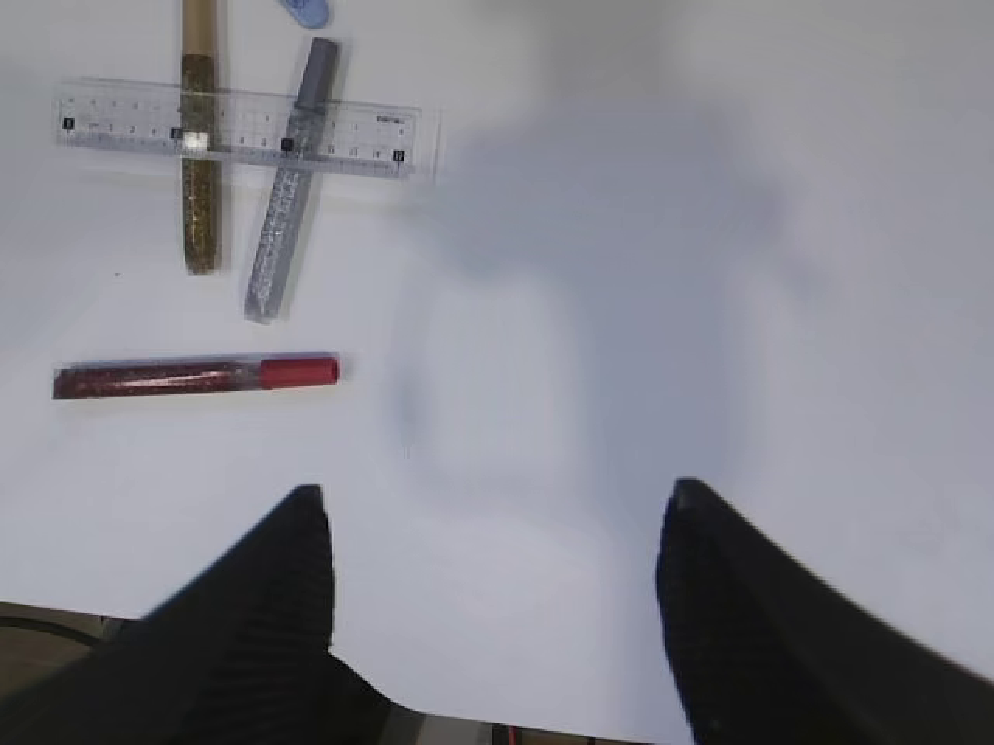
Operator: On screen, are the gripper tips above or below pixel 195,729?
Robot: above
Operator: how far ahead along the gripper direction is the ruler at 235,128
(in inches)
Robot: 10.4
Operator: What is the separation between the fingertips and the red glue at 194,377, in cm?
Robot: 26.5
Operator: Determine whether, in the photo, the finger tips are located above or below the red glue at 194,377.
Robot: below
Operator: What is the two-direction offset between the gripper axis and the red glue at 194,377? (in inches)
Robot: 5.2 to the left, then 3.3 down
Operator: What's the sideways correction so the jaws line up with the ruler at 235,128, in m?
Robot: 0.113 to the left
